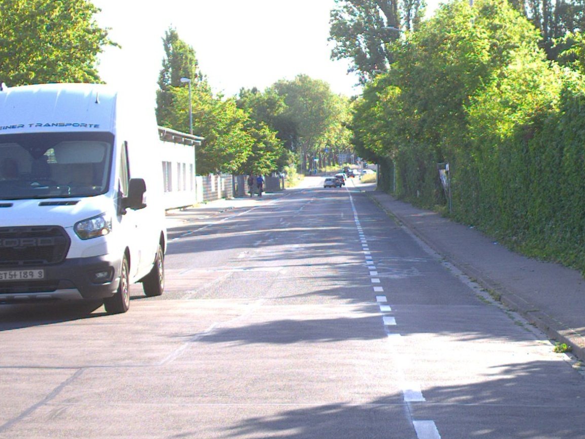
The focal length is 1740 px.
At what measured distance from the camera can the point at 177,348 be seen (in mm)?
16214

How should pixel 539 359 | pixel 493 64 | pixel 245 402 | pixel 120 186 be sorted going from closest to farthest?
pixel 245 402 → pixel 539 359 → pixel 120 186 → pixel 493 64

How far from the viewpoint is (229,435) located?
1074cm

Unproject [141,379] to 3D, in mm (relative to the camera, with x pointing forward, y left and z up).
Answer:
(13849, 1192, -1254)

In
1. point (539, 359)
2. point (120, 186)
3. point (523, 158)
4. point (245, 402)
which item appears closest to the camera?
point (245, 402)

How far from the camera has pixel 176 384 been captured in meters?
13.4

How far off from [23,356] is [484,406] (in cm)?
531

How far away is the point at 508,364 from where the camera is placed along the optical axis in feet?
48.0

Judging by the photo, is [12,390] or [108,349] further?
[108,349]

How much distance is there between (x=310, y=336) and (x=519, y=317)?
3602 millimetres

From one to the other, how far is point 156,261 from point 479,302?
4652 millimetres

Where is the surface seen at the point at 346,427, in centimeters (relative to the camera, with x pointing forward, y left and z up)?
(1101, -34, -130)

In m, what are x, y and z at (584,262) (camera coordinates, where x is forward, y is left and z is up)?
(27.70, -4.68, -0.68)

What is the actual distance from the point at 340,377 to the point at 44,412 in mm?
2660

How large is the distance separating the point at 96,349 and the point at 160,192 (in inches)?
181

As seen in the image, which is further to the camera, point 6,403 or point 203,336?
point 203,336

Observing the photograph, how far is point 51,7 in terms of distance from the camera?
46.4m

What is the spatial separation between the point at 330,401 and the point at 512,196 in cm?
2955

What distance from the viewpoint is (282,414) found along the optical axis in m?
11.6

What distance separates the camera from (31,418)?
11.7m

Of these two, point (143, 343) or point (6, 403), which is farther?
point (143, 343)

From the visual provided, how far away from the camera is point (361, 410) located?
11781 millimetres

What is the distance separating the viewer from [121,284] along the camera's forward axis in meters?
19.5
